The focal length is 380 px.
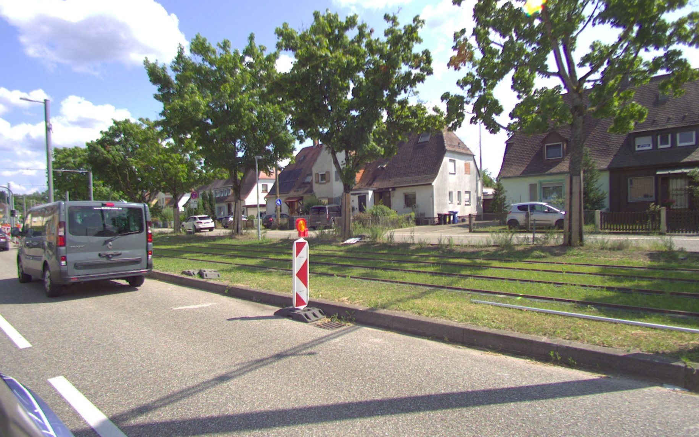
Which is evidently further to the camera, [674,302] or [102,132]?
[102,132]

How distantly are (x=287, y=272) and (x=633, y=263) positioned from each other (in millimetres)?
8988

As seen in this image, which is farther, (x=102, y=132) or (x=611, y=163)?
(x=102, y=132)

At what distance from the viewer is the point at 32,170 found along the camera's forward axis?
4257cm

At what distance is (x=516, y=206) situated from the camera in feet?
73.6

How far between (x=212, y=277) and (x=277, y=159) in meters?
19.4

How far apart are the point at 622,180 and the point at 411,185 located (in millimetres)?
14060

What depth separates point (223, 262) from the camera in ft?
43.1

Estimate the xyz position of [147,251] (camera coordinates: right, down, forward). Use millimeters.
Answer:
(-4165, 667, 7723)

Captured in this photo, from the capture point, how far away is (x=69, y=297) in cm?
717

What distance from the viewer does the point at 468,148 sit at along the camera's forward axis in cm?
3551

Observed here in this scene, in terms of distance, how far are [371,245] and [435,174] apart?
16.8 m

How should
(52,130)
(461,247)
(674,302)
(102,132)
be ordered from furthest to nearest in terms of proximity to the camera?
(102,132)
(52,130)
(461,247)
(674,302)

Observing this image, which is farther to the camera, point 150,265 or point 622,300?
point 150,265

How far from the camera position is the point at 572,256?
37.5 ft

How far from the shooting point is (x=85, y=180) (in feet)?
177

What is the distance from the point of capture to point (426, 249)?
1441 cm

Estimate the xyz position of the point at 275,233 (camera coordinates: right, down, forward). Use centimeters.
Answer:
(-627, 125, 3207)

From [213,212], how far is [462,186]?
1360 inches

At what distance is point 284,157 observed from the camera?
89.3 ft

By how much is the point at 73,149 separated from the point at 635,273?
2654 inches

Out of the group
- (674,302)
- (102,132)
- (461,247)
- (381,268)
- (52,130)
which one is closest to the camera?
(674,302)

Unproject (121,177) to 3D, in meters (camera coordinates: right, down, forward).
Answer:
(-23.90, -4.12, 39.23)
